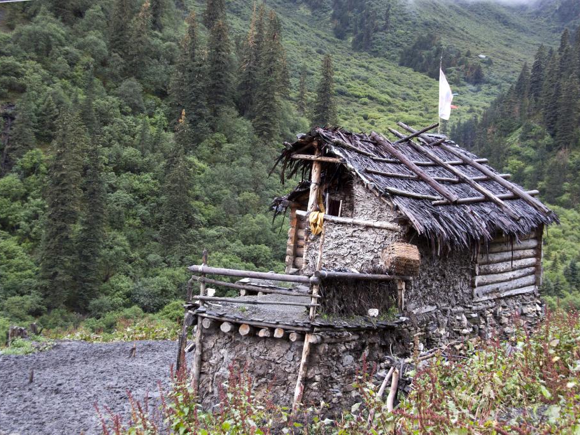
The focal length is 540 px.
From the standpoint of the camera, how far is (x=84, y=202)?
24627 mm

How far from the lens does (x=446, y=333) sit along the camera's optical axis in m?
10.7

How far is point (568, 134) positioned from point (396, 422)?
43.3m

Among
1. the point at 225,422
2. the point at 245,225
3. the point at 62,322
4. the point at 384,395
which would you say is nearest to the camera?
the point at 225,422

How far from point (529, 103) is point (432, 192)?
43.7m

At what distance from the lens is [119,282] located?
2185cm

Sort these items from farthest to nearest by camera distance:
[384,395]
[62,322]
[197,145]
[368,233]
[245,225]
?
1. [197,145]
2. [245,225]
3. [62,322]
4. [368,233]
5. [384,395]

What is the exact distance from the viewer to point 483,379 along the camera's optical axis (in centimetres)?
570

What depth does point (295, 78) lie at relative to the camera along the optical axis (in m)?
55.9

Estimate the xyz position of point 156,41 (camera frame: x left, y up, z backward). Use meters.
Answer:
(9.38, 12.38, -38.10)

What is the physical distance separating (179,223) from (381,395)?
1843cm

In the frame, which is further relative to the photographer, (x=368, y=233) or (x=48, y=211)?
(x=48, y=211)

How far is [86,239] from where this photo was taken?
70.8 ft

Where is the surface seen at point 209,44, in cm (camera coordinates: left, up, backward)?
(518, 1117, -3490)

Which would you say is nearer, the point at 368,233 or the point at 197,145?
the point at 368,233

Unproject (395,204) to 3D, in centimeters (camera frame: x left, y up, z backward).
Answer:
(-189, 24, -968)

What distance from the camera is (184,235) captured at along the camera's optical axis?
25031 millimetres

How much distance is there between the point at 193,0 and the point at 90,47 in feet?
102

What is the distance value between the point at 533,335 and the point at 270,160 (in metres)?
25.5

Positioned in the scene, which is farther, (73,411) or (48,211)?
(48,211)

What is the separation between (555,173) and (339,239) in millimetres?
33484

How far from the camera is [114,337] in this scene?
17.8 meters

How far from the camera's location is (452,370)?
6990 mm
